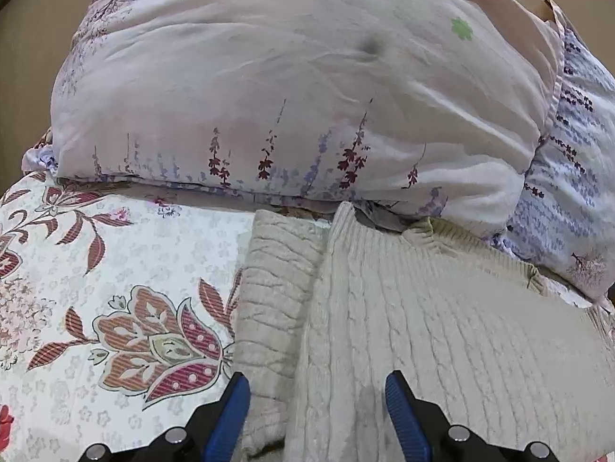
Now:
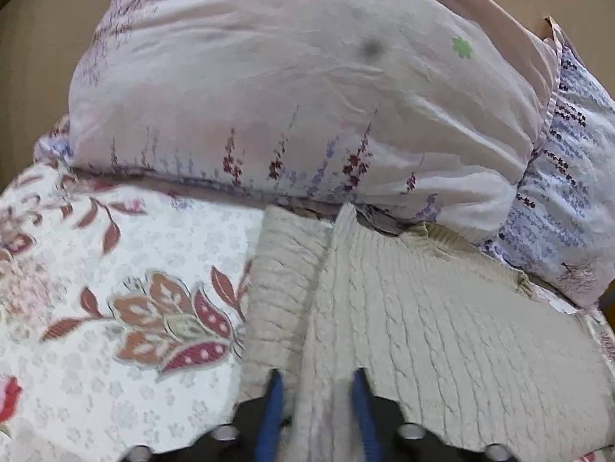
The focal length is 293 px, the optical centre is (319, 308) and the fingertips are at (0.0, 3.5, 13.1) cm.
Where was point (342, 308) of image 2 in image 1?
[339, 322]
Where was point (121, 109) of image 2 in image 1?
[100, 117]
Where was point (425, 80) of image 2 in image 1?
[423, 64]
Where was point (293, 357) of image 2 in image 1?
[284, 382]
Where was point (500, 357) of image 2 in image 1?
[511, 364]
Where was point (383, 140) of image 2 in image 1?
[381, 132]
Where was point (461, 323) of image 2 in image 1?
[470, 329]
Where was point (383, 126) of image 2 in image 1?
[379, 116]
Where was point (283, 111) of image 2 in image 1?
[269, 105]
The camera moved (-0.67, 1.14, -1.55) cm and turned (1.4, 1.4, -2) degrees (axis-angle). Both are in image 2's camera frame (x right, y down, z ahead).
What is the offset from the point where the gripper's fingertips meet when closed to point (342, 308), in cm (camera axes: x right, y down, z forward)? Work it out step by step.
In image 1: (339, 322)
Lens distortion: small
Corrected for the turn = (339, 322) rotated by (-1.4, -1.4, 2) degrees = (331, 330)
Disparity in y = 330 − 308 = 22 px
Pixels from centre = 330 − 308 = 22 px
Depth = (focal length × move down − pixels from centre × move ahead) ÷ disparity = (293 × 1.14 − 22 × (-1.55)) ÷ 22 = (334.02 − (-34.1)) ÷ 22 = 368.12 ÷ 22 = 16.7 cm
Right of the camera = (x − centre x) × depth ÷ focal length = (342 − 319) × 16.7 ÷ 293 = 1.3 cm
Down from the camera = (y − centre y) × depth ÷ focal length = (308 − 308) × 16.7 ÷ 293 = 0.0 cm
Offset = (right, down, depth) − fingertips = (1.3, 0.0, 16.7) − (0.0, 3.5, 13.1) = (1.3, -3.5, 3.6) cm
If I closed now, would that point be between the fingertips? no
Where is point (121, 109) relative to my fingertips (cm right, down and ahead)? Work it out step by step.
In image 1: (100, 117)
Lens distortion: too large to triangulate
Depth by eye ≈ 15.9 cm
Right of the camera ≈ -16.6 cm
Down from the camera ≈ -16.7 cm
Offset = (right, down, depth) − fingertips = (-16.6, -16.7, 15.9) − (0.0, 3.5, 13.1) = (-16.6, -20.2, 2.8) cm
If I closed now, would that point be between the fingertips? no
